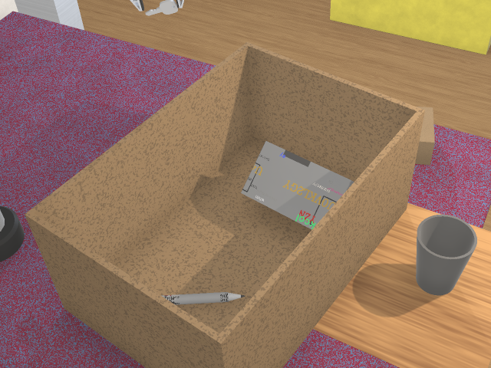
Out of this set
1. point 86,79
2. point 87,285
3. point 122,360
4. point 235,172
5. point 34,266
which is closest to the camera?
point 87,285

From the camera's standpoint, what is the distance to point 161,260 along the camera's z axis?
0.842 m

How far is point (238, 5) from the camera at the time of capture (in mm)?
2966

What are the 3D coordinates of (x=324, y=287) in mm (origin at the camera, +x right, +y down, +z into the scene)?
(87, 115, 733)

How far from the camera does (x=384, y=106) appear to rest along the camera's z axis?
0.793 meters

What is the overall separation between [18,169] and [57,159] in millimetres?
58

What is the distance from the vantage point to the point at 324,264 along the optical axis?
70.0cm

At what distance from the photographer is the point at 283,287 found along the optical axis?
628 millimetres

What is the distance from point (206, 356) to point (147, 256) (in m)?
0.270

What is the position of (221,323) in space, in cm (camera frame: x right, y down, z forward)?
(-2.8, 16.3, 77.2)

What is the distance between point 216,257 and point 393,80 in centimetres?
185.6

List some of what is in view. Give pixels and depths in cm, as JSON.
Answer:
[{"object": "marker", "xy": [202, 297], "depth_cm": 78.5}, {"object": "cup", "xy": [445, 243], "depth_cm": 79.1}]

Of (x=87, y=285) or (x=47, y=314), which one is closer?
(x=87, y=285)

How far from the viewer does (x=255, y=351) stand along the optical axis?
640 millimetres

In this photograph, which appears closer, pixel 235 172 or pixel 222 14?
pixel 235 172

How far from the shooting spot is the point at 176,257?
0.844 m

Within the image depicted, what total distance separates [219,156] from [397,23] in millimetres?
1980

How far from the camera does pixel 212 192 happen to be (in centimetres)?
92.3
